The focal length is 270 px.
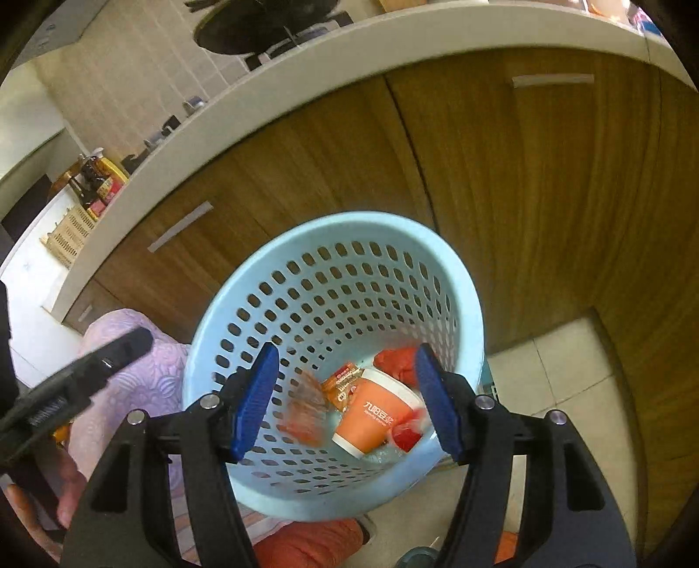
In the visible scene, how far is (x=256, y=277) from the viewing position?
29.3 cm

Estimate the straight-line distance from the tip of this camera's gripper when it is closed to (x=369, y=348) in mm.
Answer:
294

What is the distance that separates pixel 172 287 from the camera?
0.391 metres

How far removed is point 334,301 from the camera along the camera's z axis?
34.9cm

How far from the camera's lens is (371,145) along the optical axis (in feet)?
0.820

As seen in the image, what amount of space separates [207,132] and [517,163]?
349 mm

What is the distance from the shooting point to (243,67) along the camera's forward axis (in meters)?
0.545

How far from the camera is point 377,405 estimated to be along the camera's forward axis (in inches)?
12.31

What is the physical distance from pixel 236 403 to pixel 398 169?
272mm

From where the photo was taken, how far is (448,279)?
17.5 cm

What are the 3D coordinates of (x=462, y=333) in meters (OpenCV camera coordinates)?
(0.066, 0.028, 0.146)

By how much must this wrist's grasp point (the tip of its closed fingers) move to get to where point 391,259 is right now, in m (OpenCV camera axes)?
(0.041, -0.062, 0.134)

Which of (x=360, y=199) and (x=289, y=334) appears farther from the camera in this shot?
(x=289, y=334)

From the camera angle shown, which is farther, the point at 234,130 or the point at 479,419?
the point at 234,130

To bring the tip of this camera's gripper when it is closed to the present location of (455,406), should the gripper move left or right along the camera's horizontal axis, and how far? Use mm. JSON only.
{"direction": "right", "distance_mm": 33}

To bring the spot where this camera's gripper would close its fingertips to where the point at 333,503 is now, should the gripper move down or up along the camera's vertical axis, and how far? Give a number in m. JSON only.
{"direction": "down", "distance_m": 0.083}

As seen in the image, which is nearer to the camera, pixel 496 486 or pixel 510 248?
pixel 496 486

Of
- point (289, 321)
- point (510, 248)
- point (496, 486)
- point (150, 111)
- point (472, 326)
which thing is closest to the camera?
point (496, 486)

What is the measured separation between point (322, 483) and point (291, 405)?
151 mm

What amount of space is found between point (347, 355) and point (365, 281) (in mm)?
151

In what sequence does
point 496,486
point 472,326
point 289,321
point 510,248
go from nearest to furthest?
point 496,486, point 472,326, point 289,321, point 510,248

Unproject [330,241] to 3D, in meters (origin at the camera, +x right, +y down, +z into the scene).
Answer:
(-0.019, -0.045, 0.283)

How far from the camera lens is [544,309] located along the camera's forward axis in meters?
0.522

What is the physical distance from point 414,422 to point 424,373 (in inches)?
9.53

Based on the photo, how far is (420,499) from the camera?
0.503 metres

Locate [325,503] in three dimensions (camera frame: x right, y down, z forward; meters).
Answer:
(-0.013, 0.121, 0.112)

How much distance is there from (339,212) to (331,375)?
0.807ft
